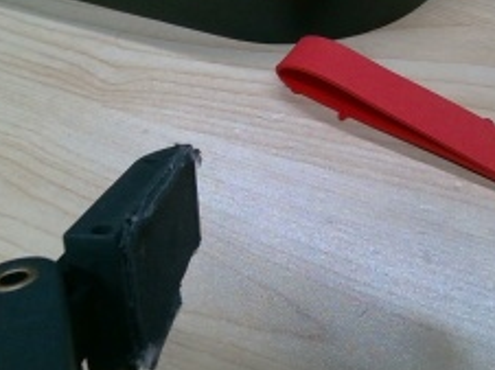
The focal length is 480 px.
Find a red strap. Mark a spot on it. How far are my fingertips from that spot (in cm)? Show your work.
Where the fingertips would meet: pixel (350, 187), depth ~ 11.2 cm
Red strap: pixel (327, 73), depth ~ 15.9 cm
Forward = object depth - fingertip depth = 15.9 - 11.2 = 4.7 cm
Right of the fingertips ~ -0.4 cm
Down from the fingertips ~ -3.5 cm
Distance = sqrt(forward**2 + right**2 + down**2) = sqrt(4.7**2 + (-0.4)**2 + (-3.5)**2) = 5.9 cm
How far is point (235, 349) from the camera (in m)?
0.120
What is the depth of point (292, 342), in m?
0.121
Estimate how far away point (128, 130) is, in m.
0.163
